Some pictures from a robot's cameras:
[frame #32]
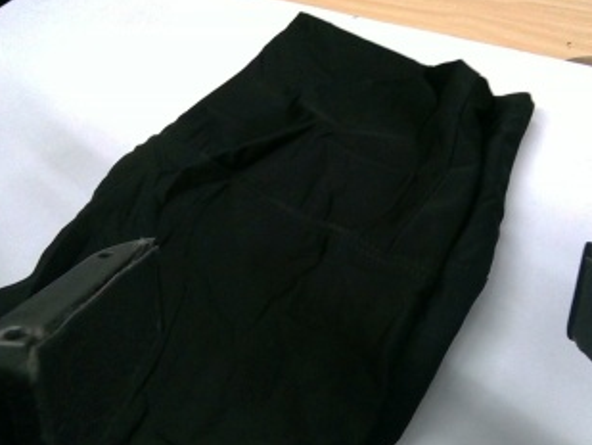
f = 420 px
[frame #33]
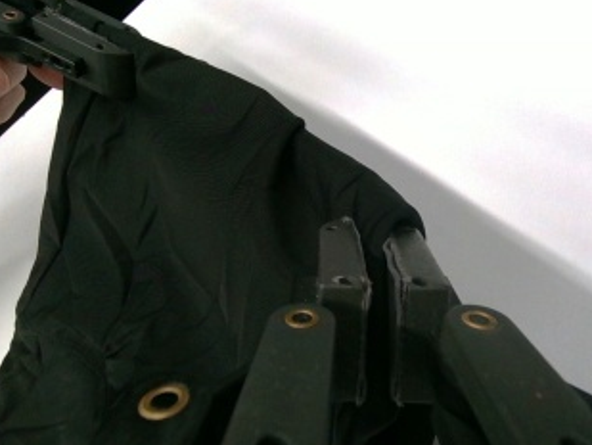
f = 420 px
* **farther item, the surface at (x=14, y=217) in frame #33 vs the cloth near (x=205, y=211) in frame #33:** the surface at (x=14, y=217) in frame #33
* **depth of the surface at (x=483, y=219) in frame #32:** 15 centimetres
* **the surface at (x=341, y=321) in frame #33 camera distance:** 7 centimetres
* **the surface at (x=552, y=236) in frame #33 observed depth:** 14 centimetres
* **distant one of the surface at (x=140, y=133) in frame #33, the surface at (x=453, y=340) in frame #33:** the surface at (x=140, y=133) in frame #33
